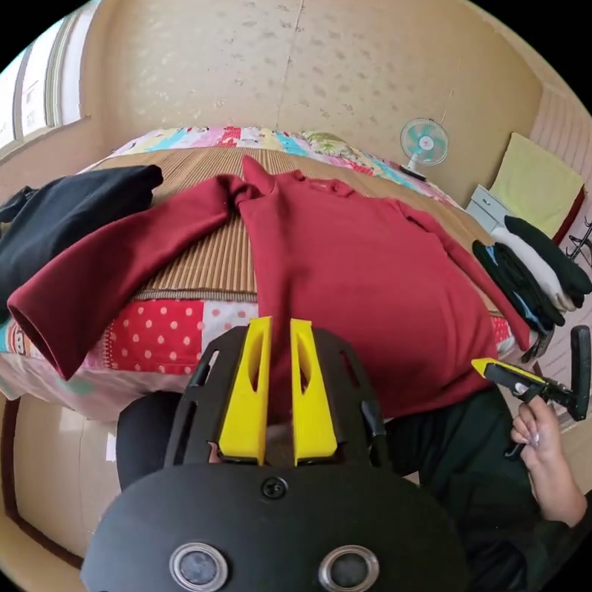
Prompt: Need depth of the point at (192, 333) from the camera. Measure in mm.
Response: 221

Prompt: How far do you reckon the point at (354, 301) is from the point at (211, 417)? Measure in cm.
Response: 24.7

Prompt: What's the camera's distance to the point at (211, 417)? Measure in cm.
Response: 6.2

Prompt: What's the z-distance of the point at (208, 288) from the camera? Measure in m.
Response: 0.247

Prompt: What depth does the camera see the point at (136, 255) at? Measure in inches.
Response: 9.6

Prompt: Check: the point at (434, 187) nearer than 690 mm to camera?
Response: No.

